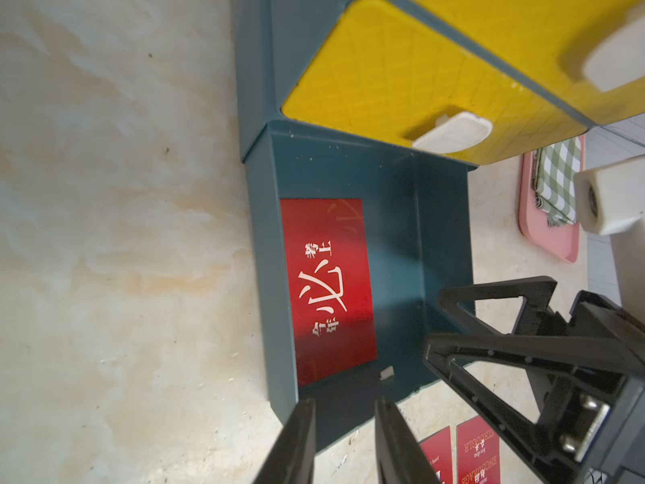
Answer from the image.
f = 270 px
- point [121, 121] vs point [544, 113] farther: point [121, 121]
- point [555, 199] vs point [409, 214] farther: point [555, 199]
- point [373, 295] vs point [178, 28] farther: point [373, 295]
